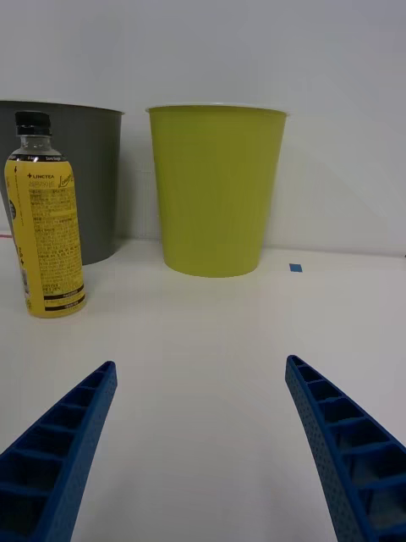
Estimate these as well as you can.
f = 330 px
Find a yellow bottle. Give the pixel, then the depth in cm. Not visible? Then just say "missing". -> (45, 227), 32 centimetres
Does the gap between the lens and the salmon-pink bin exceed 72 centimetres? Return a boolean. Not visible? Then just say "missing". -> missing
Find the distance between the surface at (134, 291) and the camera. Give it in cm. A rough figure will do. Just the number. -> 43
At which pixel can you see the light green bin, and how far away, in cm? Not visible? Then just say "missing". -> (216, 189), 43 centimetres
Locate the gray bin and estimate the distance from the camera (cm). Not visible? Then just say "missing". -> (90, 182), 48 centimetres
Please determine how far apart the surface at (249, 222) and the surface at (310, 500) are. Give it in cm. A rough figure will do. Just the number. -> 35
